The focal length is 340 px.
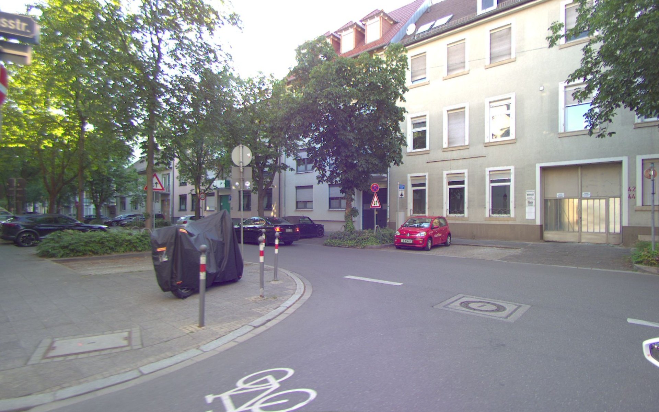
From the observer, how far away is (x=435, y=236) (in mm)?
15659

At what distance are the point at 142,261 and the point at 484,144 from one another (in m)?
17.2

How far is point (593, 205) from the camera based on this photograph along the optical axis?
631 inches

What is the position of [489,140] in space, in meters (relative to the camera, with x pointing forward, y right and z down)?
(18.49, 8.62, -3.55)

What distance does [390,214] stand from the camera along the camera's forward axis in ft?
74.0

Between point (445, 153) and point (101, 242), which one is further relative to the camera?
point (445, 153)

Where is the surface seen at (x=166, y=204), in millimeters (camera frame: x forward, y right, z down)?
(45419, -22164, -468)

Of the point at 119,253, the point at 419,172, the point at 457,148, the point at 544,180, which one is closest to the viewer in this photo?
the point at 119,253

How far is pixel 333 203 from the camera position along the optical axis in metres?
26.0

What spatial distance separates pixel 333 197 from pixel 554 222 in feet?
53.2

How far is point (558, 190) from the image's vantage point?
16967 mm

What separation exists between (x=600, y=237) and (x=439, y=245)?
7.58 m

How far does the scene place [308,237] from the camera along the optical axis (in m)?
20.5

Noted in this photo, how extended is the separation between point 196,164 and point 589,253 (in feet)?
83.0

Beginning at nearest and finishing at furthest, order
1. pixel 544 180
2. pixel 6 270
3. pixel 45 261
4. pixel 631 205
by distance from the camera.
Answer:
pixel 6 270, pixel 45 261, pixel 631 205, pixel 544 180

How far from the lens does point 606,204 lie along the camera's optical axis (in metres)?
15.7

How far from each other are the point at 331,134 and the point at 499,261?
909 centimetres

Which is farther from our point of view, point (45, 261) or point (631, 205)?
point (631, 205)

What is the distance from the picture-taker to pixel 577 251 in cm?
1306

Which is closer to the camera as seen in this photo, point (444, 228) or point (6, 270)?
point (6, 270)

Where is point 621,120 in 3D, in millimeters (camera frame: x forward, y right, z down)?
(14940, 12806, -3734)

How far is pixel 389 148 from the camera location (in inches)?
626

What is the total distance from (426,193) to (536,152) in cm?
619
